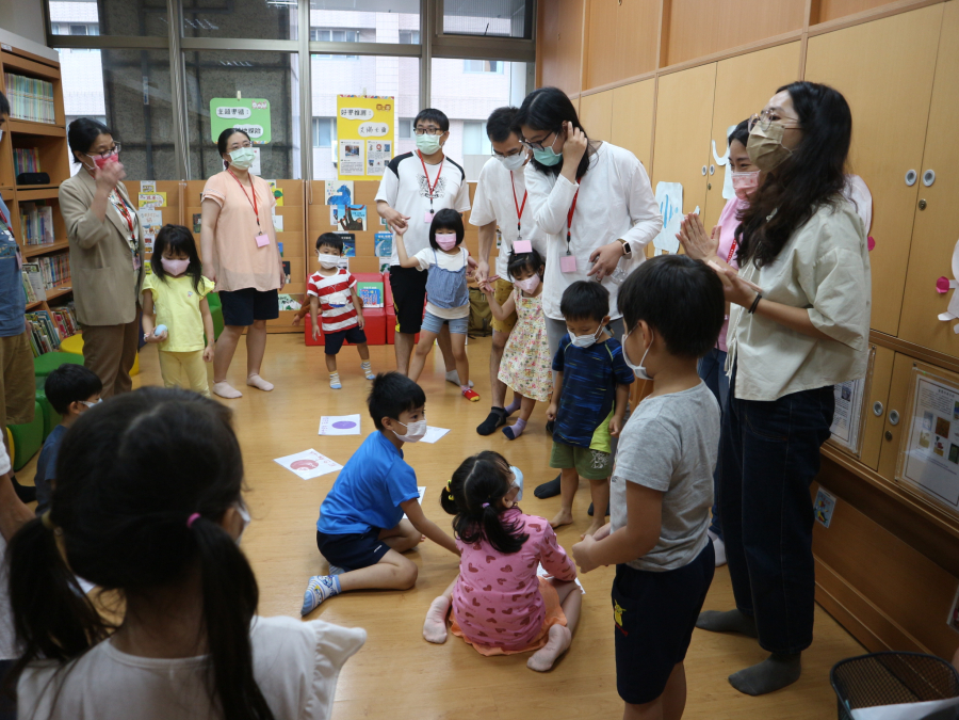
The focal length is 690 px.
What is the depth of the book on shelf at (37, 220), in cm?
499.6
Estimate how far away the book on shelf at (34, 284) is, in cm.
456.2
